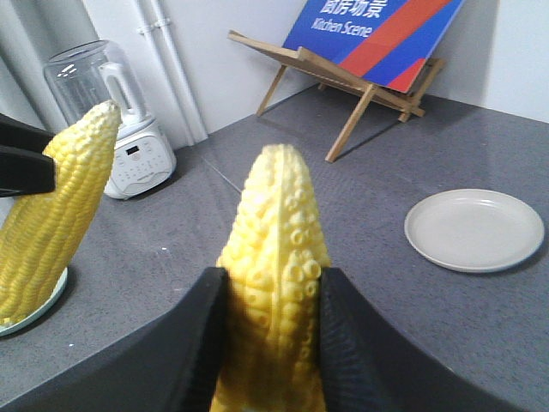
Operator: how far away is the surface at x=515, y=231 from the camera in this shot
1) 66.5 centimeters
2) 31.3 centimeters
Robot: 1
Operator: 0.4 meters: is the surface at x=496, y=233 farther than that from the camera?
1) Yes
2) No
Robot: 1
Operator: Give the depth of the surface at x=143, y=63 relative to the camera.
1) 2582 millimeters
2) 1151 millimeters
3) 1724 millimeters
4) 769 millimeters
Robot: 2
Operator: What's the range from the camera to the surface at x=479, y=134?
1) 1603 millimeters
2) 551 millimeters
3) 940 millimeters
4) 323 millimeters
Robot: 3
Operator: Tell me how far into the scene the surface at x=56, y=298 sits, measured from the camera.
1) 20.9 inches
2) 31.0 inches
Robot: 2
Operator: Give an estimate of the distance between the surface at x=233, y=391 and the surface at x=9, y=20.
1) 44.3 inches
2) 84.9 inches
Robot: 1
